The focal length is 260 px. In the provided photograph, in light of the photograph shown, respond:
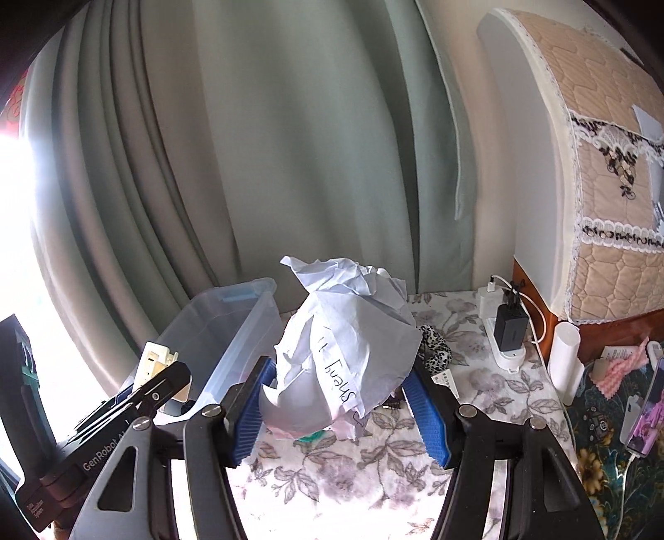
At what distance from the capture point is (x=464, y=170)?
338 millimetres

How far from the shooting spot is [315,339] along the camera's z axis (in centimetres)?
9.8

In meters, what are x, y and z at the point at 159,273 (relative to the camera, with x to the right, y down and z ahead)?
(-0.359, -0.037, 0.429)

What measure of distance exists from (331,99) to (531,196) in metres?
0.378

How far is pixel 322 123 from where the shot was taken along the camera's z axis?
0.373m

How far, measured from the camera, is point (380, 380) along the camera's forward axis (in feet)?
0.305

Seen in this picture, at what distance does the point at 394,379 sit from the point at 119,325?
0.437m

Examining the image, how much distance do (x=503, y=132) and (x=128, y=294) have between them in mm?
730

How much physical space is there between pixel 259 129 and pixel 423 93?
29.2 centimetres

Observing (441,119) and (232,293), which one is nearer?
(441,119)

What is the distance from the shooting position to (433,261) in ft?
1.657

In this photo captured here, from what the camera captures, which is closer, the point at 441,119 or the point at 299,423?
the point at 299,423

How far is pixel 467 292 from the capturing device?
21.45 inches

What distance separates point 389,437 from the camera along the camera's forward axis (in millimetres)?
328

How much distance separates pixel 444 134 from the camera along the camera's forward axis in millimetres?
333

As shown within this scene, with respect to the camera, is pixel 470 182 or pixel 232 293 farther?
pixel 232 293

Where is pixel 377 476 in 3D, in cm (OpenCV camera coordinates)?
(5.6, 25.1, 28.0)

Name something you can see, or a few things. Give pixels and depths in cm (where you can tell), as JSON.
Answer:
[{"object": "cream clip", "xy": [156, 357]}, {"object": "power strip", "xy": [510, 361], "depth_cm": 34.3}, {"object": "white cylinder", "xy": [565, 362]}, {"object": "phone", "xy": [648, 416]}, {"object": "bin", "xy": [233, 328]}, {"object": "leopard scrunchie", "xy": [436, 349], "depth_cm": 39.4}]
